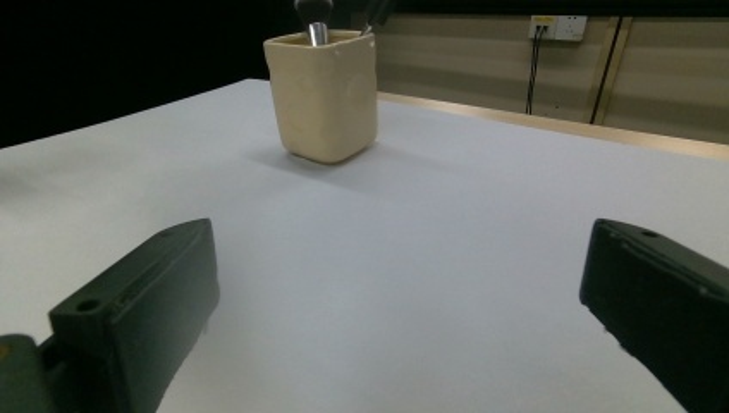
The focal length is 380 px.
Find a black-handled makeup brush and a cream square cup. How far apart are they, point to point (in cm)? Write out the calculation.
Black-handled makeup brush: pixel (312, 19), depth ≈ 35.8 cm
Cream square cup: pixel (322, 76), depth ≈ 31.0 cm
Gap across the image ≈ 7.3 cm
Depth gap = 35.8 - 31.0 = 4.8 cm
Total distance = √(gap across the image² + depth gap²) = √(7.3² + 4.8²) = 8.7 cm
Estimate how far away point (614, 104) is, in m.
1.277
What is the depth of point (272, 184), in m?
0.334
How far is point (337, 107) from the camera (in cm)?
32.9
